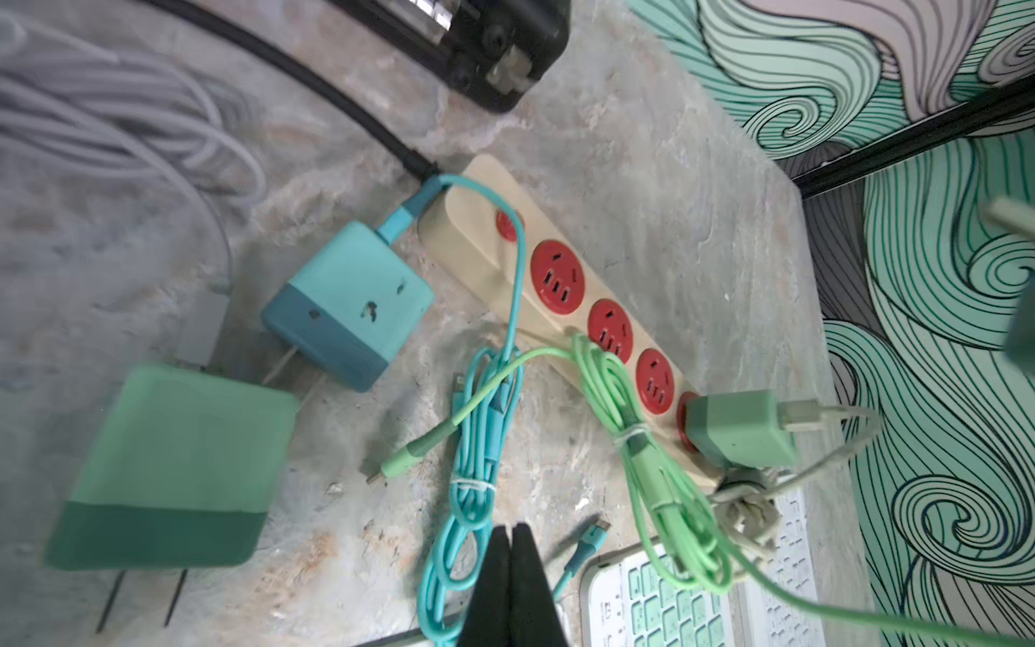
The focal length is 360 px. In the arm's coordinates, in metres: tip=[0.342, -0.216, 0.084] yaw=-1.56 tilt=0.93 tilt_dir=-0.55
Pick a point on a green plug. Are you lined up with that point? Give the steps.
Green plug: at (386, 467)
Where the gripper would land if lowered vertically: (409, 501)
Gap right in the picture ≈ -0.013 m
Gap up in the picture ≈ 0.014 m
Picture right, in the arm's axes = (cos(yaw), sin(yaw)) = (cos(-1.56), sin(-1.56)) = (0.011, -1.000)
Picture up, in the arm's axes = (-sin(yaw), cos(yaw)) = (1.000, 0.011)
Move = gap right × picture right + gap up × picture up = -0.013 × (0.011, -1.000) + 0.014 × (1.000, 0.011) = (0.014, 0.013) m
New position = tip + move = (0.342, -0.216) + (0.014, 0.013) = (0.356, -0.203) m
Distance to move = √(0.014² + 0.013²) = 0.019 m
Lined up (within 0.02 m)? 0.019 < 0.02, so yes
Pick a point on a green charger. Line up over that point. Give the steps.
Green charger: at (168, 464)
Where the gripper would land if lowered vertically: (409, 501)
Gap right in the picture ≈ -0.076 m
Gap up in the picture ≈ 0.018 m
Picture right, in the arm's axes = (cos(yaw), sin(yaw)) = (cos(-1.56), sin(-1.56)) = (0.011, -1.000)
Picture up, in the arm's axes = (-sin(yaw), cos(yaw)) = (1.000, 0.011)
Move = gap right × picture right + gap up × picture up = -0.076 × (0.011, -1.000) + 0.018 × (1.000, 0.011) = (0.017, 0.076) m
New position = tip + move = (0.342, -0.216) + (0.017, 0.076) = (0.359, -0.140) m
Distance to move = √(0.017² + 0.076²) = 0.078 m
Lined up already (within 0.02 m)? 0.078 ≥ 0.02, so no
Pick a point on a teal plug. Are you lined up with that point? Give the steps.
Teal plug: at (594, 532)
Where the gripper would land if lowered vertically: (409, 501)
Gap right in the picture ≈ 0.107 m
Gap up in the picture ≈ -0.023 m
Picture right, in the arm's axes = (cos(yaw), sin(yaw)) = (cos(-1.56), sin(-1.56)) = (0.011, -1.000)
Picture up, in the arm's axes = (-sin(yaw), cos(yaw)) = (1.000, 0.011)
Move = gap right × picture right + gap up × picture up = 0.107 × (0.011, -1.000) + (-0.023) × (1.000, 0.011) = (-0.022, -0.107) m
New position = tip + move = (0.342, -0.216) + (-0.022, -0.107) = (0.320, -0.323) m
Distance to move = √((-0.022)² + (-0.107)²) = 0.109 m
Lined up (within 0.02 m)? 0.109 ≥ 0.02, so no
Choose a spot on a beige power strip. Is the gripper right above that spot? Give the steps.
Beige power strip: at (475, 235)
Where the gripper would land if lowered vertically: (409, 501)
Gap right in the picture ≈ 0.012 m
Gap up in the picture ≈ 0.108 m
Picture right, in the arm's axes = (cos(yaw), sin(yaw)) = (cos(-1.56), sin(-1.56)) = (0.011, -1.000)
Picture up, in the arm's axes = (-sin(yaw), cos(yaw)) = (1.000, 0.011)
Move = gap right × picture right + gap up × picture up = 0.012 × (0.011, -1.000) + 0.108 × (1.000, 0.011) = (0.108, -0.011) m
New position = tip + move = (0.342, -0.216) + (0.108, -0.011) = (0.450, -0.227) m
Distance to move = √(0.108² + (-0.011)²) = 0.109 m
Lined up (within 0.02 m)? 0.109 ≥ 0.02, so no
